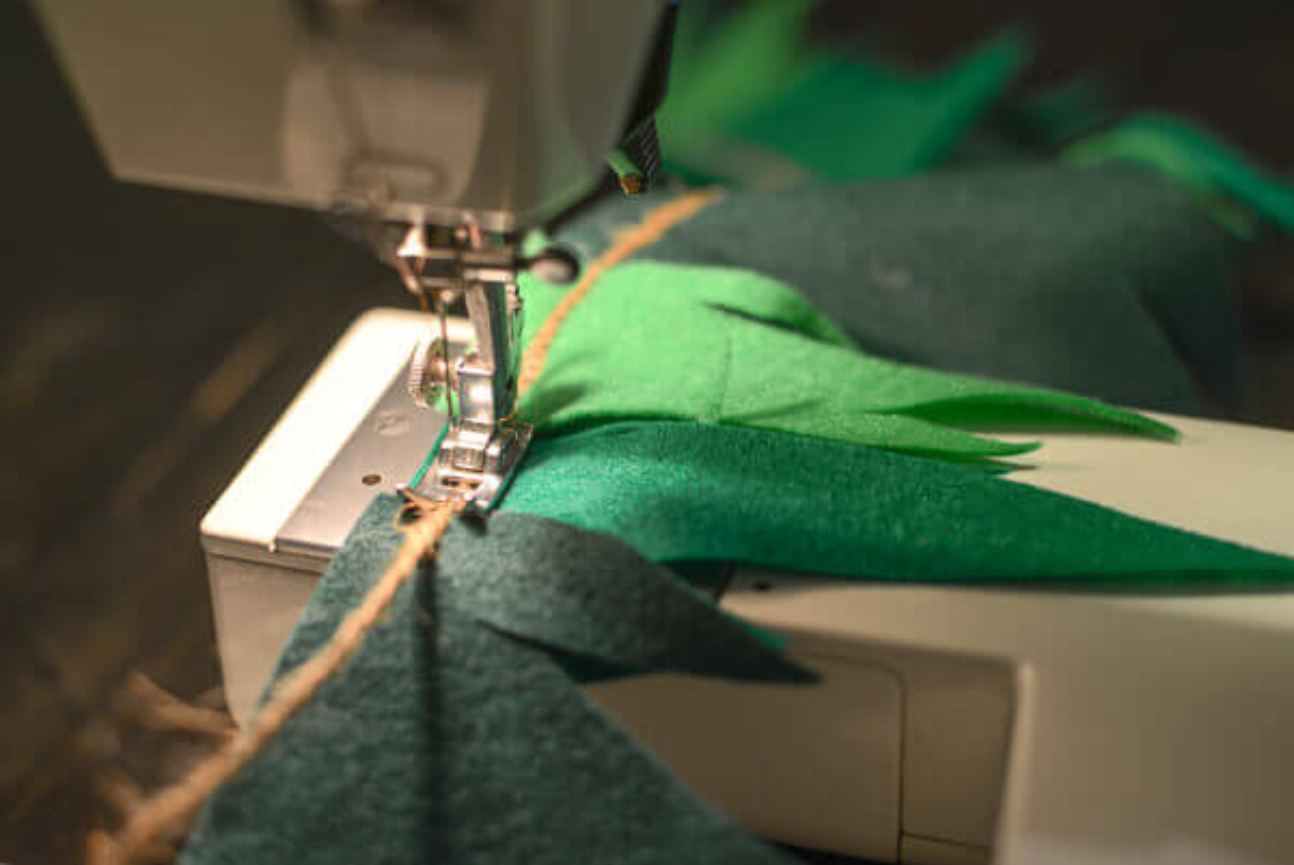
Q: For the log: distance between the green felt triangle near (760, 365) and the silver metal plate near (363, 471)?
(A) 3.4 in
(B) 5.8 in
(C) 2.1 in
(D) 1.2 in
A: A
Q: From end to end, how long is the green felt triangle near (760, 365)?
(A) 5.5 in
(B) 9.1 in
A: A
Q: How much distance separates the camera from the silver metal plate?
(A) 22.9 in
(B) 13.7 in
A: B
